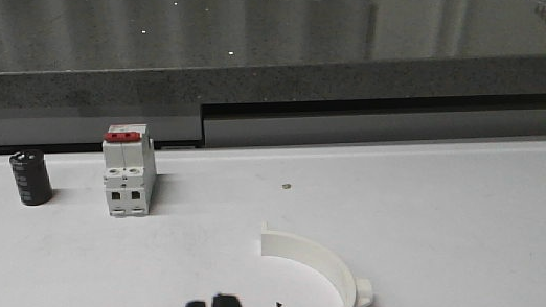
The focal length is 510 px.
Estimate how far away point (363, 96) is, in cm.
53.1
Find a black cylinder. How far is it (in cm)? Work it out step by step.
Pixel: (28, 167)
Edge pixels: (24, 151), (38, 203)
Apparent size = sqrt((38 - 24)**2 + (203 - 151)**2) = 54 px
Real size ~ 5.1 cm
Distance from the camera = focal length * real size / apparent size = 510 * 5.1 / 54 = 48.2 cm
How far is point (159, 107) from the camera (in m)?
0.567
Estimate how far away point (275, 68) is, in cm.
51.9
